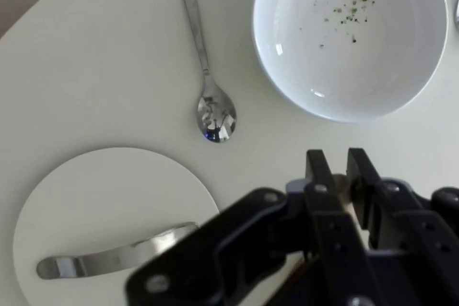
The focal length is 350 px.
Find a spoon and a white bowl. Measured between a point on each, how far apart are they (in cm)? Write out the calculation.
Spoon: pixel (216, 115), depth ≈ 34.3 cm
White bowl: pixel (350, 81), depth ≈ 36.5 cm
Offset across the image ≈ 14.1 cm
Depth offset = 36.5 − 34.3 = 2.2 cm
Straight-line distance = √(offset across the image² + depth offset²) = √(14.1² + 2.2²) = 14.3 cm
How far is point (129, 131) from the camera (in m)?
0.36
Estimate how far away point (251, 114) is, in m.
0.37
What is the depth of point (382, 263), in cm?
9.2
